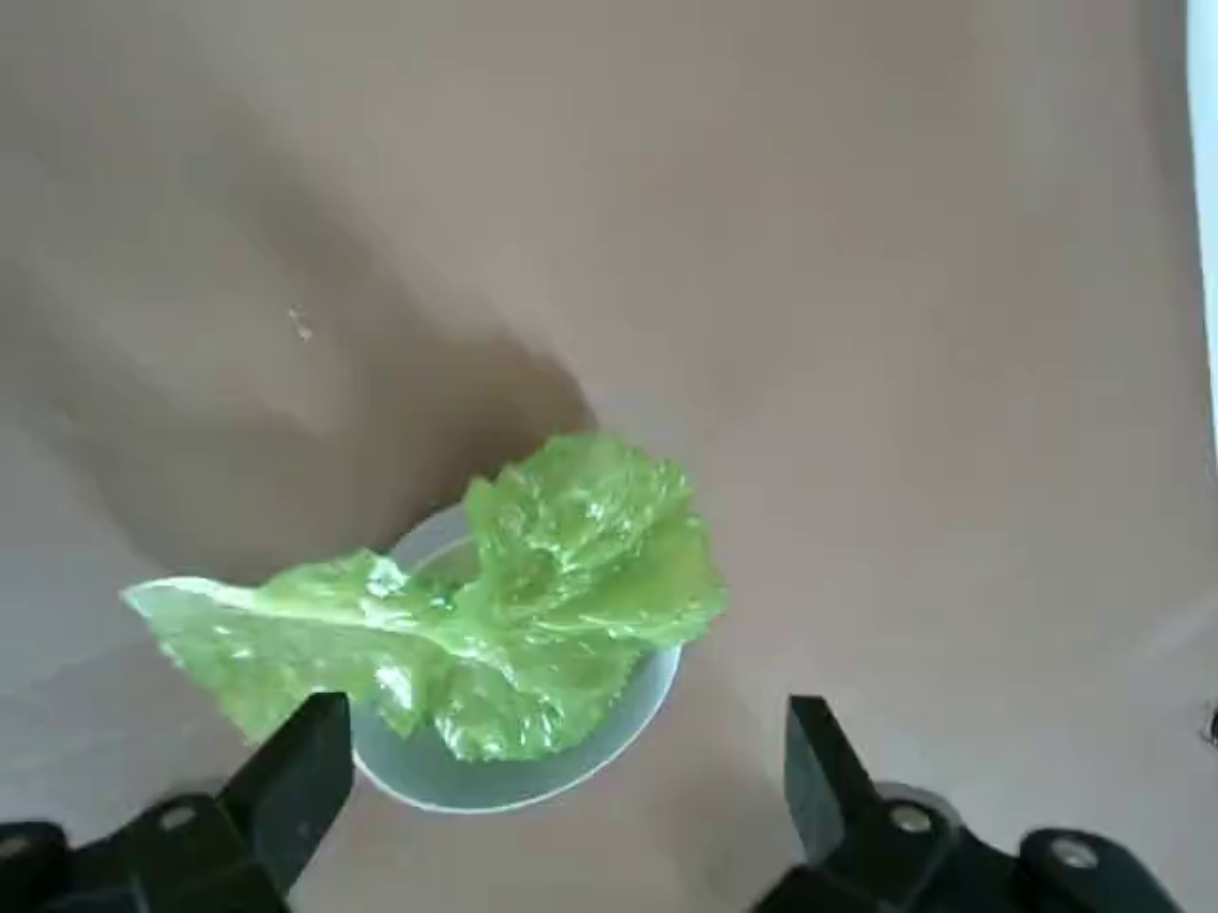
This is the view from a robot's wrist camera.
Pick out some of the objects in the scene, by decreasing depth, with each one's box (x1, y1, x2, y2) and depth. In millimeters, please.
1. white bowl: [352, 506, 681, 814], 250 mm
2. green lettuce leaf: [124, 434, 723, 759], 193 mm

